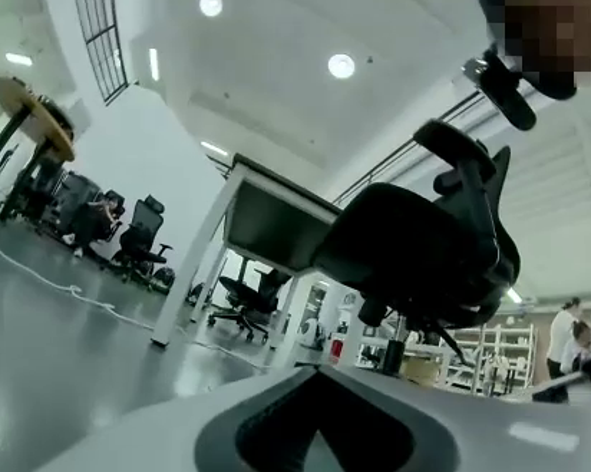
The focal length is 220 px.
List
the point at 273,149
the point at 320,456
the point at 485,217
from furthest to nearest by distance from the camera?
the point at 273,149 → the point at 485,217 → the point at 320,456

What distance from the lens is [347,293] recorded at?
2987 millimetres

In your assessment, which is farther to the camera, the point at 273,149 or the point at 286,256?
the point at 273,149

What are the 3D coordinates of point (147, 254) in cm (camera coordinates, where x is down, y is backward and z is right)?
(17.8, -227.5, -173.1)

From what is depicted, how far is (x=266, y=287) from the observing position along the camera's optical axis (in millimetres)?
2100

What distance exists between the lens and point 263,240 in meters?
1.536

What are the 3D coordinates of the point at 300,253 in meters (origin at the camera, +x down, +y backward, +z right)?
(0.119, -1.504, 0.035)

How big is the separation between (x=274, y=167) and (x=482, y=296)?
8.910 metres

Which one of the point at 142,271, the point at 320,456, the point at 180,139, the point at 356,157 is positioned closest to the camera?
the point at 320,456

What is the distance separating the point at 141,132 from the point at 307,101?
435.3cm

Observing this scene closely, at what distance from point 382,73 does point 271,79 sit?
2.962m

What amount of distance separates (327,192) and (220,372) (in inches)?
280.41

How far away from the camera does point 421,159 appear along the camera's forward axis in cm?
254.9

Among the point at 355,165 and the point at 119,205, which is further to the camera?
the point at 355,165

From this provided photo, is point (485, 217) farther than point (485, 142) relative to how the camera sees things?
No

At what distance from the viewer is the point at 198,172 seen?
3.909 m

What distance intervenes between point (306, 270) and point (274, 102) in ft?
20.445

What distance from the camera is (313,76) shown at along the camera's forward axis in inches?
201.49

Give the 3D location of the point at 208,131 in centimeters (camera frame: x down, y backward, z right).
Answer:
(-415.2, -800.4, -339.6)

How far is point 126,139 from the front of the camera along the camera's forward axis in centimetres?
347.6

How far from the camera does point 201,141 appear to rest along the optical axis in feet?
28.201

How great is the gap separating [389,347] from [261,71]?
7047 millimetres

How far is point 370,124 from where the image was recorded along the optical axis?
5548 millimetres
